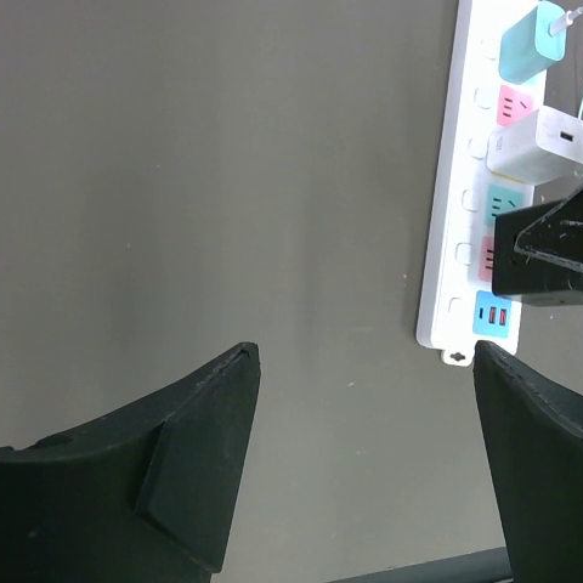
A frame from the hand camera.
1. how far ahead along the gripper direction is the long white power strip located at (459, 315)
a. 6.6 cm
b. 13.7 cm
b
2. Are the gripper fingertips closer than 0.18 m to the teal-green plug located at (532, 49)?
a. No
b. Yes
a
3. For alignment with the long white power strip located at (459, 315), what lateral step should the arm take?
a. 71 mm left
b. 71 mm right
b
